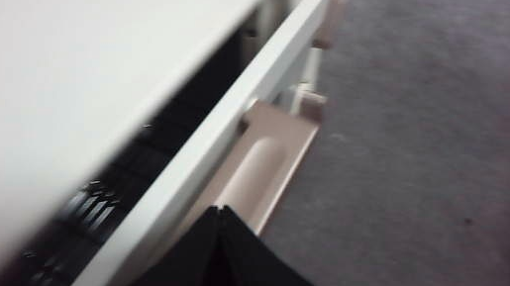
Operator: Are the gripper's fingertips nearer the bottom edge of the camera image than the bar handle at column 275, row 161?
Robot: Yes.
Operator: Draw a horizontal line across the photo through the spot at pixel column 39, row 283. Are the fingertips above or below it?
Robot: In the photo, the fingertips are above the spot at pixel column 39, row 283.
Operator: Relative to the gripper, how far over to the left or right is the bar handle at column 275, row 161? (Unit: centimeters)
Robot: 1.8 cm right, roughly.
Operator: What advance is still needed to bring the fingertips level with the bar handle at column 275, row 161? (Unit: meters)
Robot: 0.032 m more.
